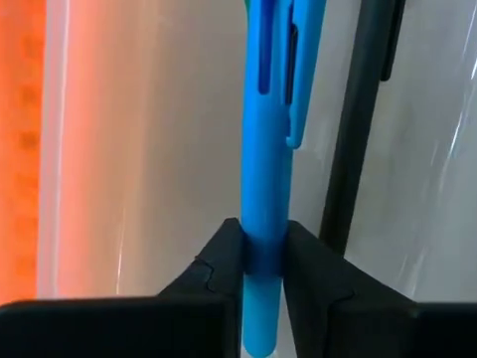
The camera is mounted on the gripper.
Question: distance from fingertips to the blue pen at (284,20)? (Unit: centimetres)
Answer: 6.6

